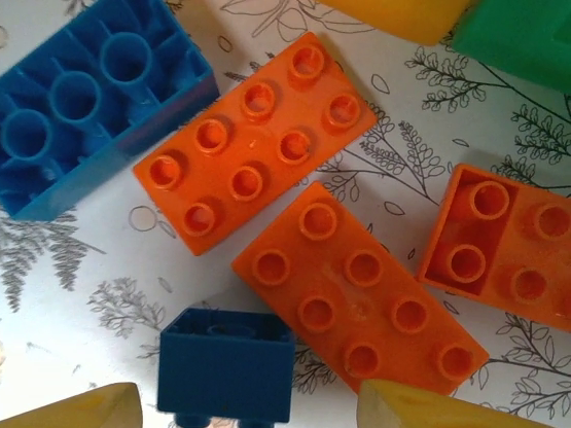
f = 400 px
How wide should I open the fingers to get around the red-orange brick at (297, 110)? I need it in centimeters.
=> about 3.1 centimeters
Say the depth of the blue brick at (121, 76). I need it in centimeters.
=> about 10.5 centimeters
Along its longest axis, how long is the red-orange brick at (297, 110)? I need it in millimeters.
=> about 62 millimeters
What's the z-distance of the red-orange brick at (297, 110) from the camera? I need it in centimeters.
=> about 11.0 centimeters
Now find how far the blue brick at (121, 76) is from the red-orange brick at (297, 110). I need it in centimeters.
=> about 4.8 centimeters
